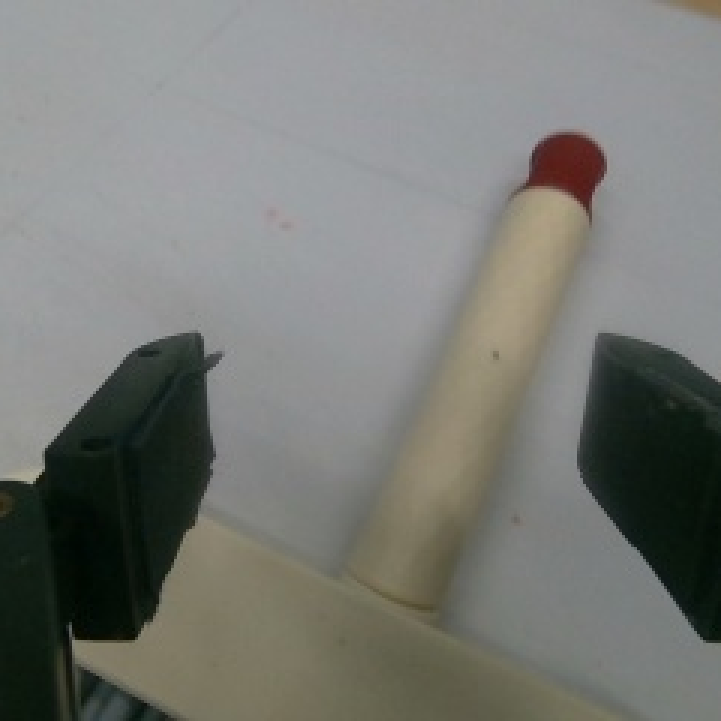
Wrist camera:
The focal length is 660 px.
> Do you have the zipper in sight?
No
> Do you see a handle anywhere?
Yes
